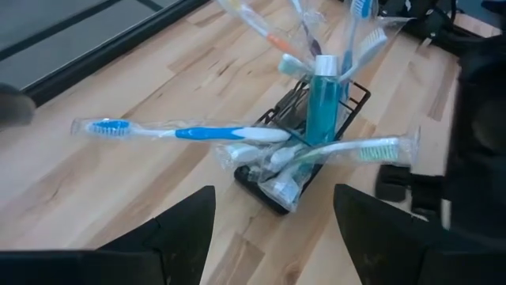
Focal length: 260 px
Question: To pick up the white cap at (x=326, y=64), how wide is it across in meters?
Answer: 0.022 metres

Question: From the camera, how far is the white cap at (x=326, y=64) in meters?
Answer: 0.259 metres

Question: Checking: how far is the white cap at (x=326, y=64) from the blue toothbrush at (x=103, y=127) in meters?
Answer: 0.209 metres

